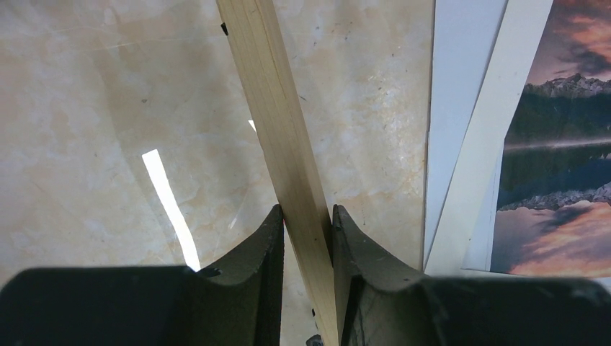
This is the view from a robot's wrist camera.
Q: Judging from the image, how far is the spot at pixel (201, 223) from the spot at pixel (384, 60)? (in millimetres)
A: 215
Q: Judging from the image, how far is the spot at pixel (276, 154) from the spot at pixel (470, 192)? (in millimetres)
A: 235
Q: Judging from the image, how far is the spot at pixel (59, 245) from the spot at pixel (145, 249)? (in millimetres)
A: 75
Q: How much distance separates the camera from the spot at pixel (470, 192)? (in millimetres)
A: 294
